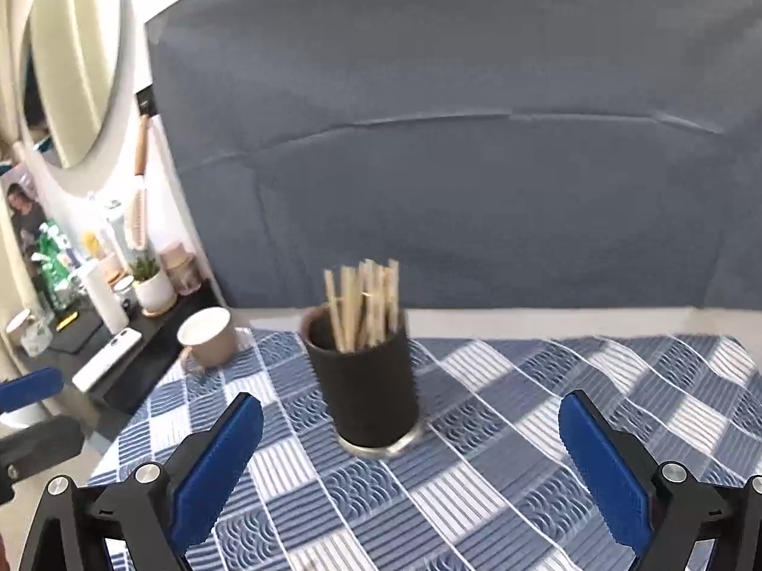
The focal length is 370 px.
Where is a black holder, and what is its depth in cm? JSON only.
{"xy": [368, 387], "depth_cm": 34.6}
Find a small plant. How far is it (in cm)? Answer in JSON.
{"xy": [144, 268], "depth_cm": 58.4}
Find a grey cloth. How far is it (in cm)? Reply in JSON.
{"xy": [538, 108], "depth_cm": 40.9}
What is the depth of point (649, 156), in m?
0.400
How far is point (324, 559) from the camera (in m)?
0.296
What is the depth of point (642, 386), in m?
0.414
